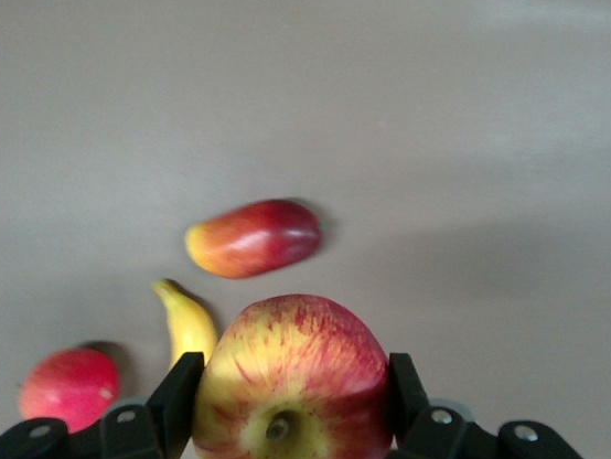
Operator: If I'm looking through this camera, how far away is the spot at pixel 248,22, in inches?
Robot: 15.7 in.
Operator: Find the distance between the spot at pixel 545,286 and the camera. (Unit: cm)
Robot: 40.6 cm.
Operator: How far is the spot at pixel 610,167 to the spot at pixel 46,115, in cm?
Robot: 54.3 cm.
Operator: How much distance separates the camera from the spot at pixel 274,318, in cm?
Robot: 13.3 cm.
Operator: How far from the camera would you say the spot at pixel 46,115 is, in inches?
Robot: 16.5 in.
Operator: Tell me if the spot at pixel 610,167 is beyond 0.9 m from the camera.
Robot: No.
